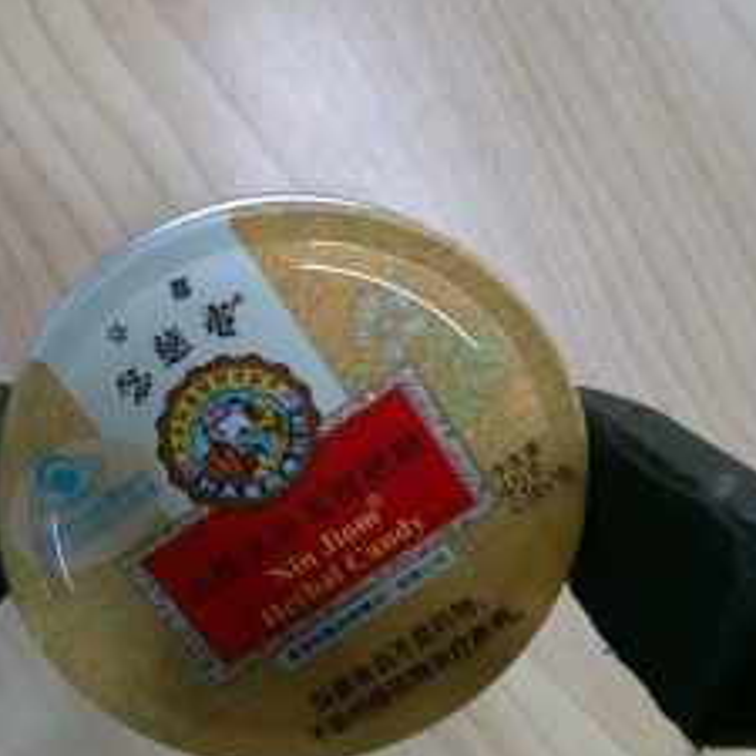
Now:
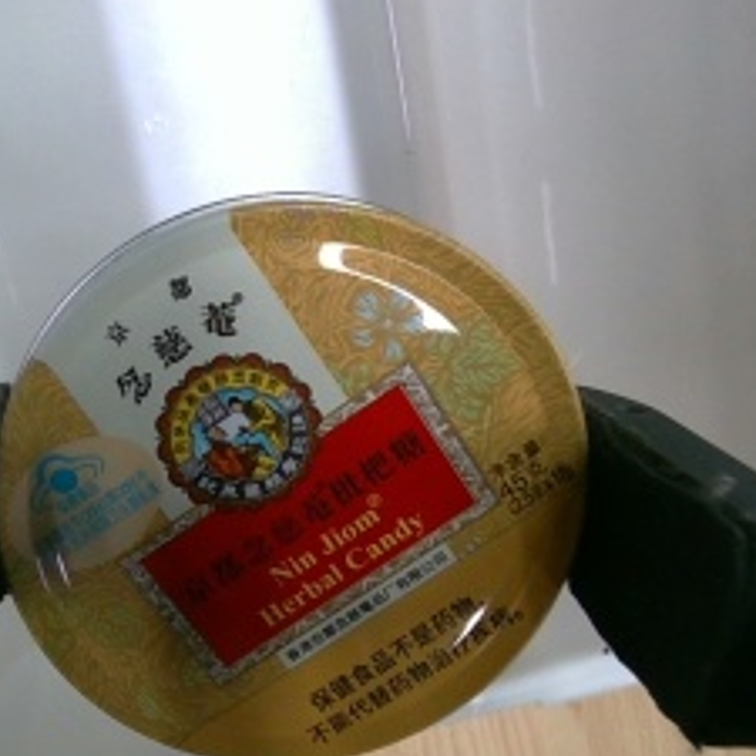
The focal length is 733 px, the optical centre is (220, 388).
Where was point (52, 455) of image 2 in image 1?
moved
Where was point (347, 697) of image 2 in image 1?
moved
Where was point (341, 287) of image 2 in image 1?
moved
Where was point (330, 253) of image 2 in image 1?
moved
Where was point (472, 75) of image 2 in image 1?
out of view
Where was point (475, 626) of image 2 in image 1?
moved
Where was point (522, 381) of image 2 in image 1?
moved
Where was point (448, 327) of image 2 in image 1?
moved
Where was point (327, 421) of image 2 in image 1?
moved
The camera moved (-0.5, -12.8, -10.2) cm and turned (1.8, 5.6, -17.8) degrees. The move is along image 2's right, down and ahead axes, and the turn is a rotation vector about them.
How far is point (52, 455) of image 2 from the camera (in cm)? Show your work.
In image 1: it moved, so can't triangulate
Depth ~ 7.9 cm
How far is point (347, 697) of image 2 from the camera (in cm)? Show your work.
In image 1: it moved, so can't triangulate
Depth ~ 8.4 cm
